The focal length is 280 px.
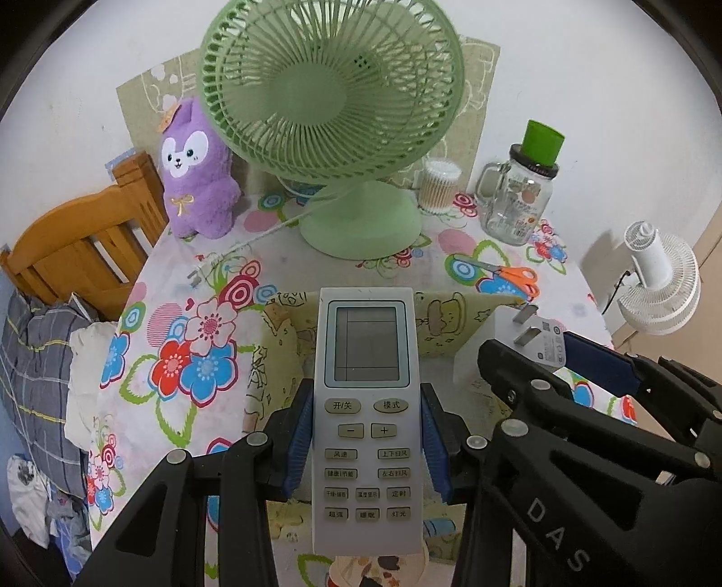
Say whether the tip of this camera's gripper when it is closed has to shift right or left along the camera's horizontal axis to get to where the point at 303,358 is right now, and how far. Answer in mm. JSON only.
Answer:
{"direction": "left", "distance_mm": 54}

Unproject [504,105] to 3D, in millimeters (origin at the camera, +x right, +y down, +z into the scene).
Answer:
(222, -334, 304)

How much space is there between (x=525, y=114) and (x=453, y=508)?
52.6 cm

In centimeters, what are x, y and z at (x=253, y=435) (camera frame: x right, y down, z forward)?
(-3.6, 3.8, 7.8)

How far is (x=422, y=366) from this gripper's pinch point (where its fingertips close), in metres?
0.134

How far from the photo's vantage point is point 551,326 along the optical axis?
0.123 metres

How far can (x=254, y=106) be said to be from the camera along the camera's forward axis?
15.3cm

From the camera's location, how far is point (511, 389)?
0.090 m

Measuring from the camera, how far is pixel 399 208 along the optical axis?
1.219ft

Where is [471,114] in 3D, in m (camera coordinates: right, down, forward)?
(0.168, -0.315, 0.325)

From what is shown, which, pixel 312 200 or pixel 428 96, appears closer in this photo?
pixel 428 96

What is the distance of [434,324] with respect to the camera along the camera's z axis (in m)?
0.212

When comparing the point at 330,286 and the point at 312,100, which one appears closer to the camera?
the point at 312,100

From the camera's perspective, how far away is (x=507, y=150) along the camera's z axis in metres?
0.374

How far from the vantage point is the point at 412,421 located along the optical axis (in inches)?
4.09

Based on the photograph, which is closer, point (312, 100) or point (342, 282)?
point (312, 100)

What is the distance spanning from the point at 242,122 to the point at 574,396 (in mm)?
431

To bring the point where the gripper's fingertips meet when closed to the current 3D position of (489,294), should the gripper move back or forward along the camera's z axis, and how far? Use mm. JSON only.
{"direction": "forward", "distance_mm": 64}

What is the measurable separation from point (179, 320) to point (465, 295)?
0.317m

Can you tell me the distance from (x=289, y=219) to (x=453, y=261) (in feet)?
0.794

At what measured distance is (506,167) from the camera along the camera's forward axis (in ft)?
0.978

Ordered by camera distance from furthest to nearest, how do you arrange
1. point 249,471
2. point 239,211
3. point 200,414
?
point 239,211
point 200,414
point 249,471

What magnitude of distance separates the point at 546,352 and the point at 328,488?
11.7 centimetres

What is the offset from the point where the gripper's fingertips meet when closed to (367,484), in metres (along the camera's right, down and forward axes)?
(0.001, 0.031, -0.037)

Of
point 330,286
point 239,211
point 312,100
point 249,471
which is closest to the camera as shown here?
point 249,471

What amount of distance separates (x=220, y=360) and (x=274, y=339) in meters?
0.125

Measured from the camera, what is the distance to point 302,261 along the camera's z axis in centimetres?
34.0
